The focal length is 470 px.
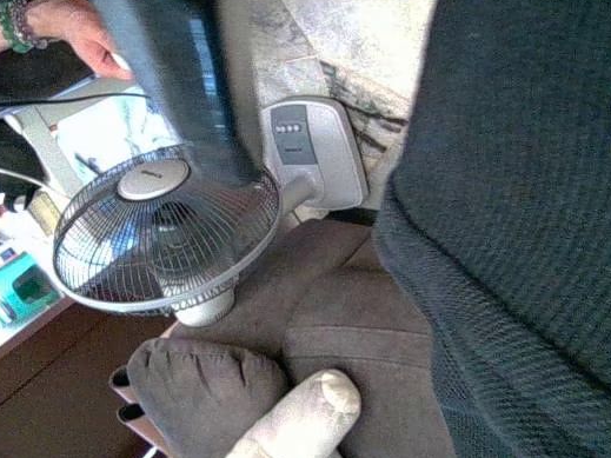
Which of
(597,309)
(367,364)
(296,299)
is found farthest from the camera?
(296,299)

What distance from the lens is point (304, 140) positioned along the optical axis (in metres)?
0.924

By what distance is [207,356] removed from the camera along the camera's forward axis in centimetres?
71.6

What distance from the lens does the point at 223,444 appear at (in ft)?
2.287

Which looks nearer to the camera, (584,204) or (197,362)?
(584,204)

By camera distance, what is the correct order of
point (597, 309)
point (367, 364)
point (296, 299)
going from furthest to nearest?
point (296, 299)
point (367, 364)
point (597, 309)

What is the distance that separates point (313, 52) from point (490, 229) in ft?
2.832

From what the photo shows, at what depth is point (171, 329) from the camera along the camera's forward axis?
0.833 metres

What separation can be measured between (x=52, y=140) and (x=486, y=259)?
117.5cm

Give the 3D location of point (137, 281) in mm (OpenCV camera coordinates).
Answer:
(-236, 74, 682)

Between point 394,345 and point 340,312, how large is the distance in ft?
0.370

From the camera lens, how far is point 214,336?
0.772 m

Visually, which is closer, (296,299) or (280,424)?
(280,424)

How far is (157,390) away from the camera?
0.750 meters

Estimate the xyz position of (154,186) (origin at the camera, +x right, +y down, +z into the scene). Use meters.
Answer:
(-0.216, -0.062, 0.693)

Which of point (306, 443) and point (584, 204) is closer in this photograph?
point (584, 204)

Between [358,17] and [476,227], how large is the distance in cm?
79.2

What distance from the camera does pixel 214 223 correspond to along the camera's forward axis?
73.3 cm

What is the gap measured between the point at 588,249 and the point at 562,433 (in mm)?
27

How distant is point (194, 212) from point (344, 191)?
321 millimetres

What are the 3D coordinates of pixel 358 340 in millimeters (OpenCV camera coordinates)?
(70, 146, 623)

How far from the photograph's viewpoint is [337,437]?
605 millimetres

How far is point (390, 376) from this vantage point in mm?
574
